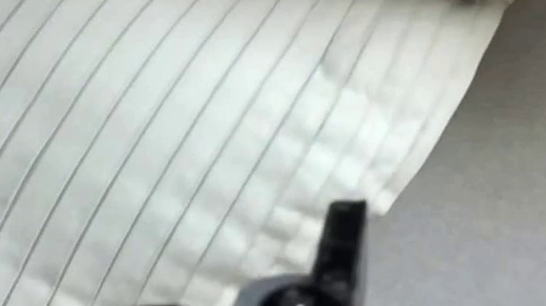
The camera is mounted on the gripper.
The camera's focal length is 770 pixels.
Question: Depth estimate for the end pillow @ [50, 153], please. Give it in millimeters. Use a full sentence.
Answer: The end pillow @ [50, 153] has a depth from the camera of 285 millimeters.

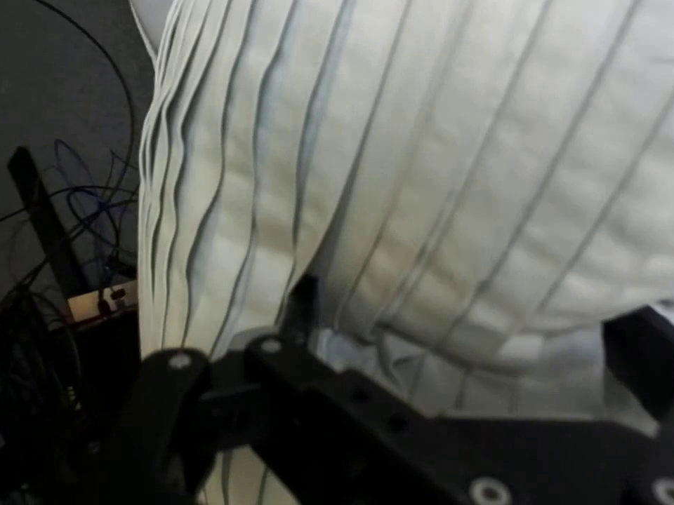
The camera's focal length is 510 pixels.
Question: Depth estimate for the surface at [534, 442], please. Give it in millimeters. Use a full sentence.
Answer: The surface at [534, 442] has a depth from the camera of 89 millimeters.

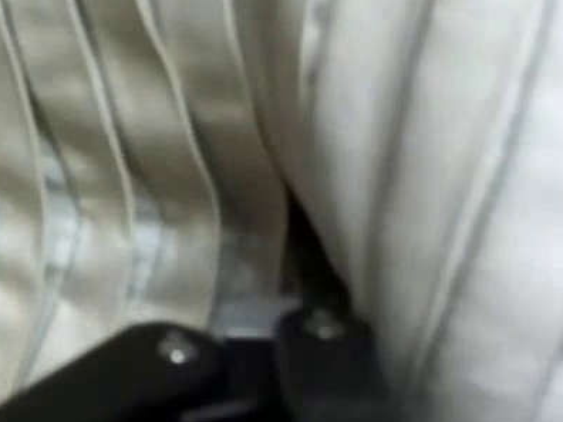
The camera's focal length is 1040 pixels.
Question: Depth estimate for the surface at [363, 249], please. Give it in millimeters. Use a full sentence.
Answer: The surface at [363, 249] has a depth from the camera of 127 millimeters.

